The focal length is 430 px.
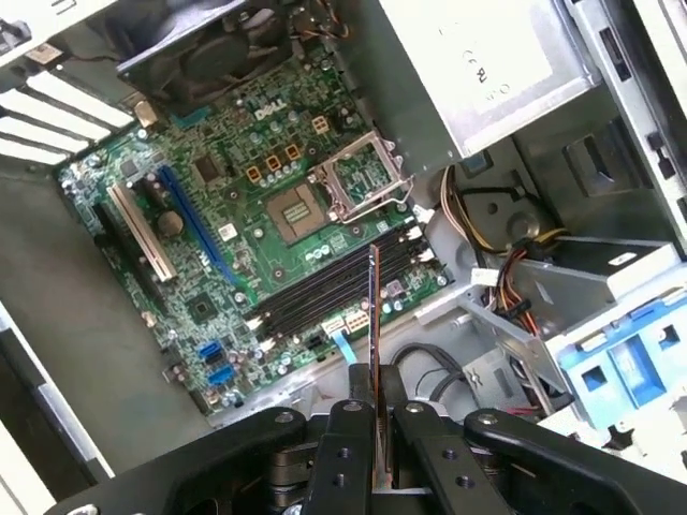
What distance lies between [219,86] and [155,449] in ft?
0.830

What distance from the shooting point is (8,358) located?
0.661 feet

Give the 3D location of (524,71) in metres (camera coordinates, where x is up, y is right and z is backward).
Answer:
(0.096, 0.090, -0.211)

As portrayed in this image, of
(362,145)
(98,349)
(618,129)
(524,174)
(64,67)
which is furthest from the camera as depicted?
(524,174)

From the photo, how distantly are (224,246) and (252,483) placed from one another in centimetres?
27.5

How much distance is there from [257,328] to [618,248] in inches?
10.32

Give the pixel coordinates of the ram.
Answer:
(374, 323)

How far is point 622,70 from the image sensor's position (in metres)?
0.204

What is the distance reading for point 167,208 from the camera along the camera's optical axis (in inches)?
13.73

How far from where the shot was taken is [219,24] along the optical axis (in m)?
0.221

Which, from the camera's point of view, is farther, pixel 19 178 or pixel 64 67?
pixel 19 178

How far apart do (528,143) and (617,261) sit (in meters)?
0.147

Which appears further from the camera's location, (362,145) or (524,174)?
(524,174)

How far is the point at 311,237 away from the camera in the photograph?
1.173 ft

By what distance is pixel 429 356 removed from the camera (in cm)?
38.6

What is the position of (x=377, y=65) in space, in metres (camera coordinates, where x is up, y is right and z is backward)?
(0.124, 0.021, -0.267)

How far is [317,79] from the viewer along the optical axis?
34.4cm

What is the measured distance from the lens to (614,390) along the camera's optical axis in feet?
0.712
